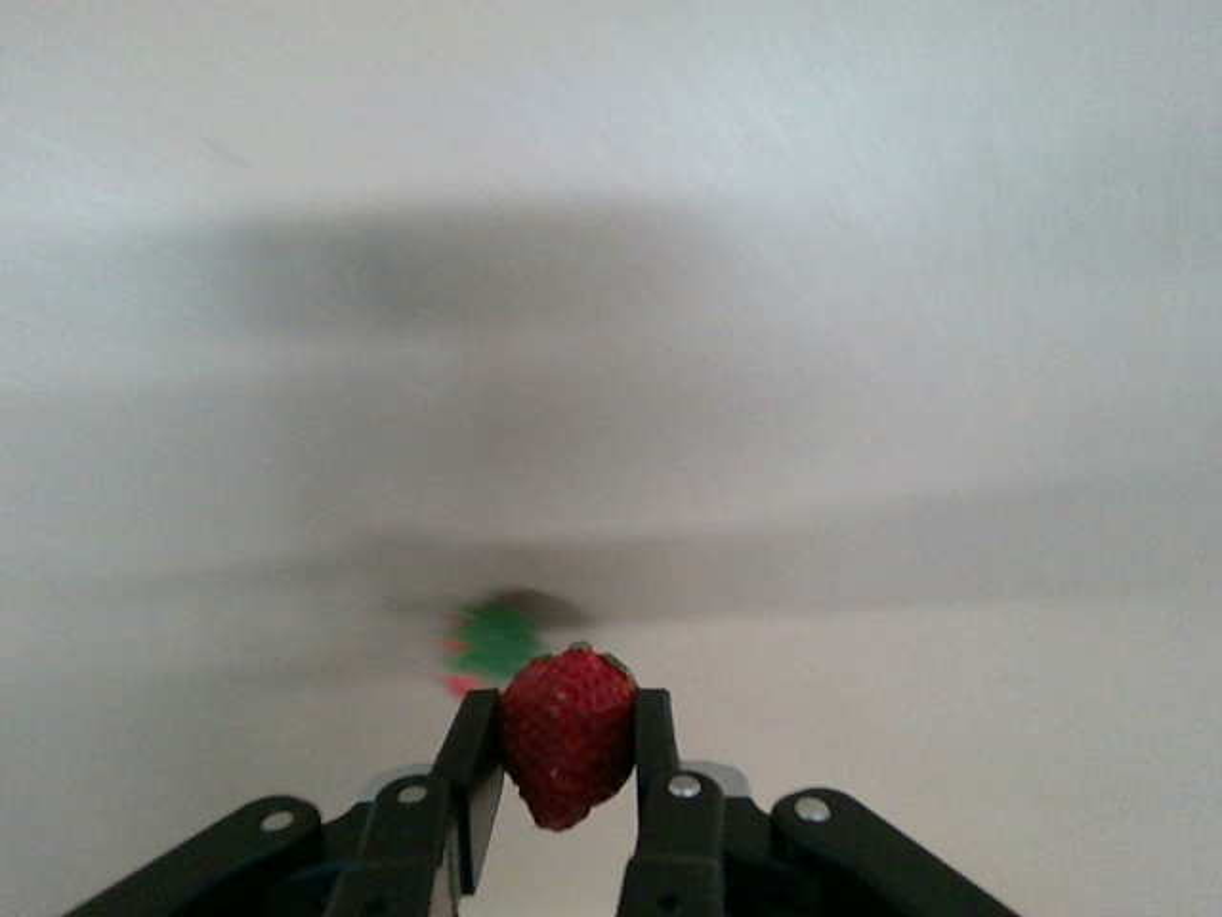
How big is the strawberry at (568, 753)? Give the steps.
Actual size ≈ 3.3 cm
Edge pixels: (568, 650), (568, 828)
Size in the image = 828 − 650 = 178 px
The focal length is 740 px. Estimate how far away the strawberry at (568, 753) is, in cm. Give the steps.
Distance from the camera = focal length × actual size / size in the image = 740 × 3.3 / 178 = 13.7 cm
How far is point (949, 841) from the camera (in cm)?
26.1
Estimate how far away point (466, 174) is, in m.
0.192
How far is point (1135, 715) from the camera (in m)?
0.242
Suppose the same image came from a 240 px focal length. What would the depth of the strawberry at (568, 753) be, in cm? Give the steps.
Distance from the camera = focal length × actual size / size in the image = 240 × 3.3 / 178 = 4.4 cm
